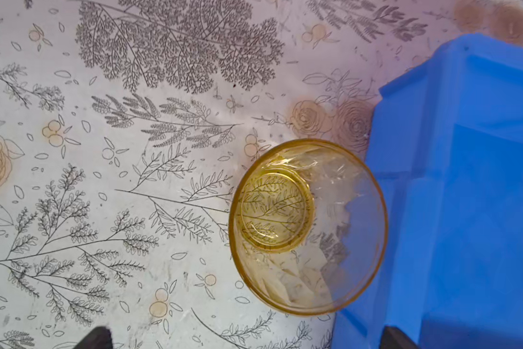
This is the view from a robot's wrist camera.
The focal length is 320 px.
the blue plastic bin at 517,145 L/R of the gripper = right
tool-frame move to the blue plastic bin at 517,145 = right 236 mm, down 24 mm and forward 188 mm
